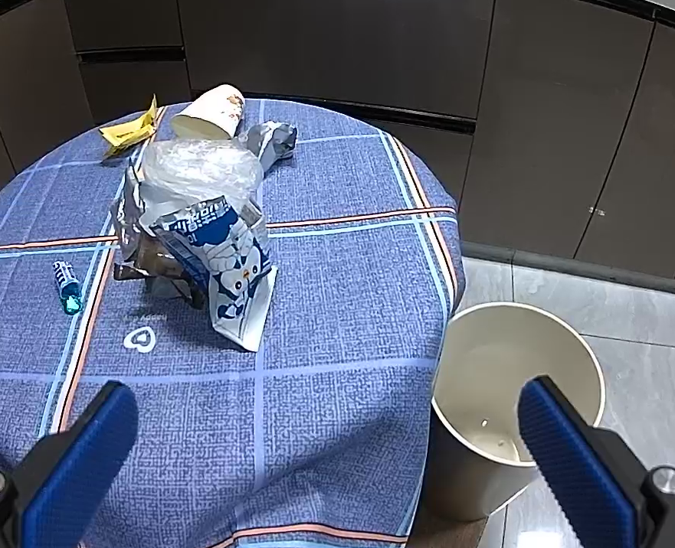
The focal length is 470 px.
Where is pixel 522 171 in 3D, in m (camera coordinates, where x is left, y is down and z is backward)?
(-0.428, -0.231, -1.011)

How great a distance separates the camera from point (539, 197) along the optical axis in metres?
1.045

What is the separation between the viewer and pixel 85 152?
0.557 meters

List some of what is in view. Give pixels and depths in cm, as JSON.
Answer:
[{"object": "beige trash bin", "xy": [506, 406], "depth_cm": 60.2}]

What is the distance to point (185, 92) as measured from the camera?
1069mm

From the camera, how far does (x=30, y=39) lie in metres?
0.858

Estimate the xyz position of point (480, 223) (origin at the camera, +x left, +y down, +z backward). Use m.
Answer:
(-0.362, -0.126, -1.150)

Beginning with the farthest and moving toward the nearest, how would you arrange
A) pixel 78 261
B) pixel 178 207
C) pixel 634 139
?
pixel 634 139 → pixel 78 261 → pixel 178 207

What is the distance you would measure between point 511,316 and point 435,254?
15.7cm

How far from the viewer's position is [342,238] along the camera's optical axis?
0.441m

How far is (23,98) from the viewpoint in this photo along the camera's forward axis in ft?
2.954

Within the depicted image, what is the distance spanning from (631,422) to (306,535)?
90.6 cm

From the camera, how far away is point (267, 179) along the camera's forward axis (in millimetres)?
509

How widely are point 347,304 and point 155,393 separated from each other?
0.544 ft

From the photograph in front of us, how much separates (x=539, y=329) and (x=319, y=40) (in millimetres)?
733

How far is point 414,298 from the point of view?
38.5 centimetres

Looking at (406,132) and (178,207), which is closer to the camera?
(178,207)

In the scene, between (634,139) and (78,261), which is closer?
(78,261)
